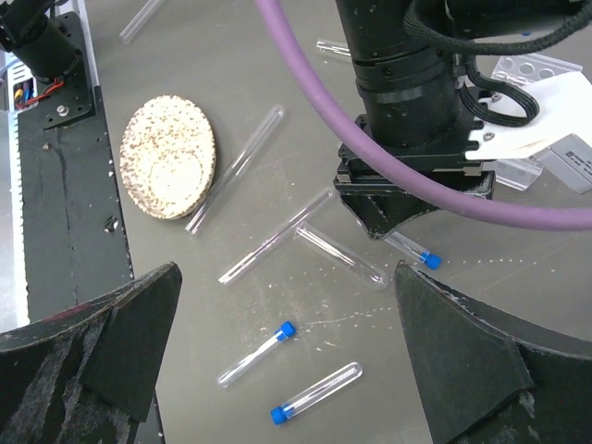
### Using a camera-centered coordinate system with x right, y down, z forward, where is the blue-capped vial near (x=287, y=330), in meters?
(-0.008, 0.096, 0.330)

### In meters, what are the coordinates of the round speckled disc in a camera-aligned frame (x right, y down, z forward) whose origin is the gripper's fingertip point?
(-0.144, -0.090, 0.268)

